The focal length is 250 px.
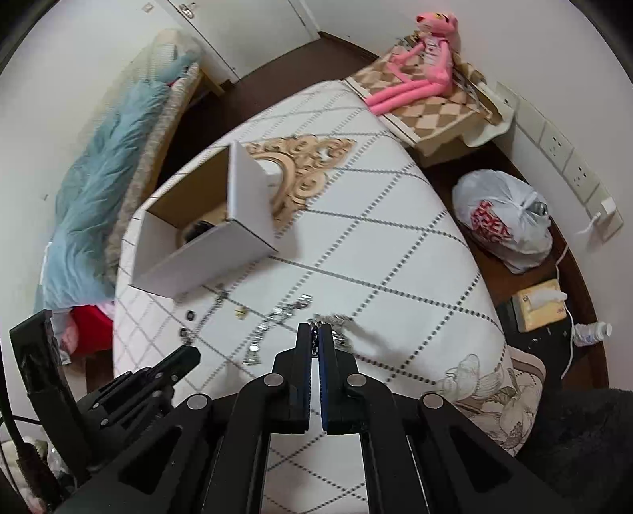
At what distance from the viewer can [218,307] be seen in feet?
0.82

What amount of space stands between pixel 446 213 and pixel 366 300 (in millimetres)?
104

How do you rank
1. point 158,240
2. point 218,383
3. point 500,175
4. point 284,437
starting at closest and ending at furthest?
point 284,437 < point 218,383 < point 158,240 < point 500,175

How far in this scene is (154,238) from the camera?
0.949ft

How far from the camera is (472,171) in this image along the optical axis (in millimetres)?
595

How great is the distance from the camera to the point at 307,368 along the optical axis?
0.289 feet

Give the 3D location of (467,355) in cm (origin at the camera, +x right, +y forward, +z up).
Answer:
(10.8, 14.1, -6.8)

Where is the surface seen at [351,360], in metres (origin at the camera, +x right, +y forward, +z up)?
(0.014, 0.093, -0.042)

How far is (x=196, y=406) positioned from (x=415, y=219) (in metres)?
0.20

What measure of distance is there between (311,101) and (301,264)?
0.908 ft

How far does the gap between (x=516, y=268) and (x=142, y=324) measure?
78.3cm

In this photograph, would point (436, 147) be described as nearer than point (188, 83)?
Yes

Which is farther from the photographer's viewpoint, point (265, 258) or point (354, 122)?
point (354, 122)

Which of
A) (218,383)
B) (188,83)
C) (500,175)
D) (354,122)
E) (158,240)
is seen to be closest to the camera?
(218,383)

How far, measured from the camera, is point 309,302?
0.21 metres

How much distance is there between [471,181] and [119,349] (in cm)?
86.3

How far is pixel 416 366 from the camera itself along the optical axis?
0.15 m

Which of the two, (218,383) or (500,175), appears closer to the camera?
(218,383)

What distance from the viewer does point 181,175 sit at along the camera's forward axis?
1.377 feet

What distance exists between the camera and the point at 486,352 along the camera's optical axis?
0.444 ft

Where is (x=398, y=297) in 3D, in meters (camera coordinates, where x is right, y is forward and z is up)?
(0.063, 0.180, -0.031)

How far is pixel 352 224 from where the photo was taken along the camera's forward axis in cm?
22.1

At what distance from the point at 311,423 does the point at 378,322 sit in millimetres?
100
